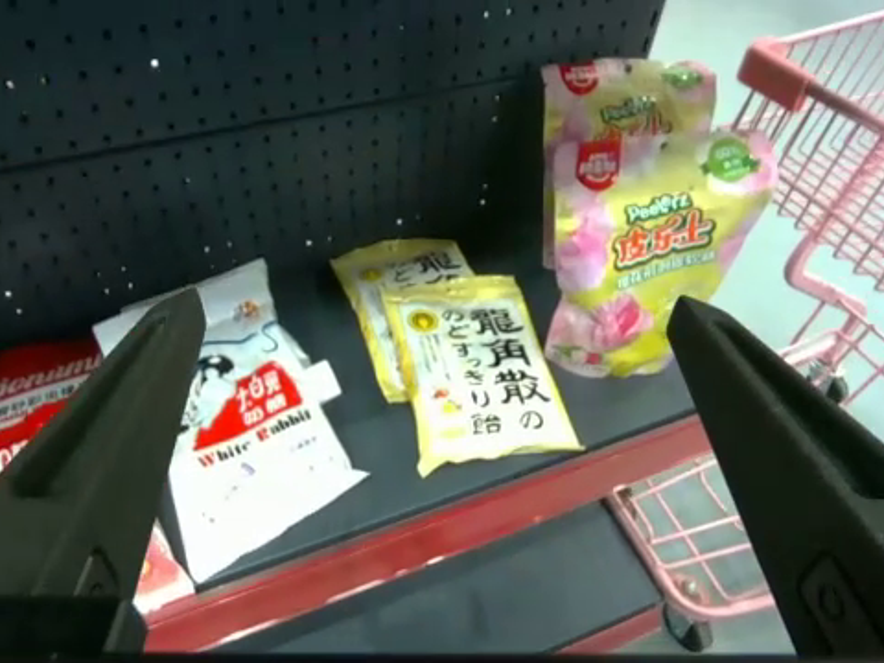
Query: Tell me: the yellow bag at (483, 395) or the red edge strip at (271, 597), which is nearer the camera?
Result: the red edge strip
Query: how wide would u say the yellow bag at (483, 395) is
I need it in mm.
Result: 119 mm
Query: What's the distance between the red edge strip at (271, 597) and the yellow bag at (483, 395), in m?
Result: 0.216 m
